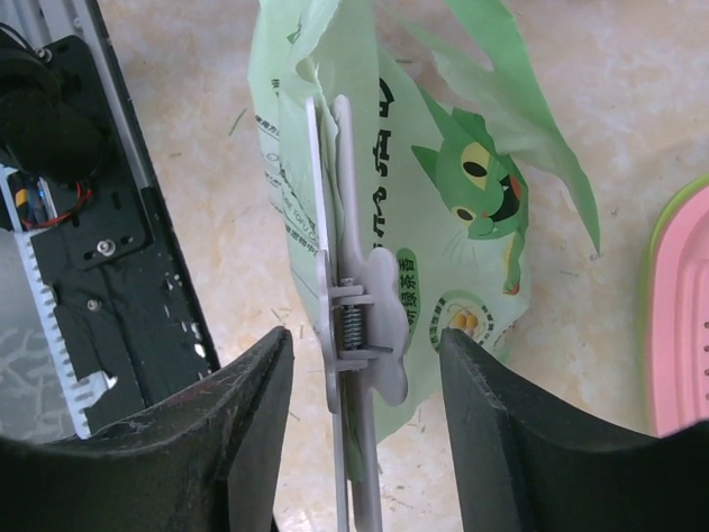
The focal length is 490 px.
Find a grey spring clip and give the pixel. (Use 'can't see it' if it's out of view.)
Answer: 356,323
